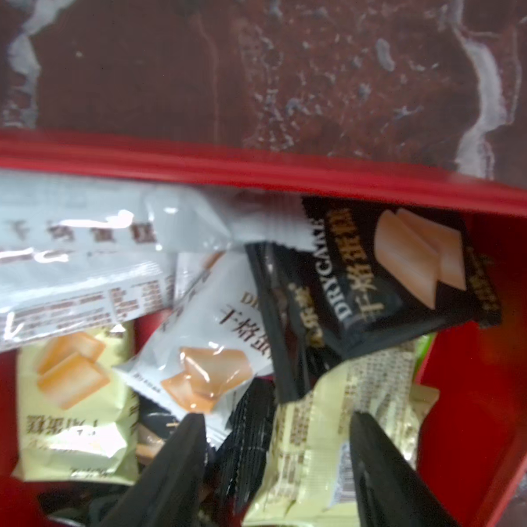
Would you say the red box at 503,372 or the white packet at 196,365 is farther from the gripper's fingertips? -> red box
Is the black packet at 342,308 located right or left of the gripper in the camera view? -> right
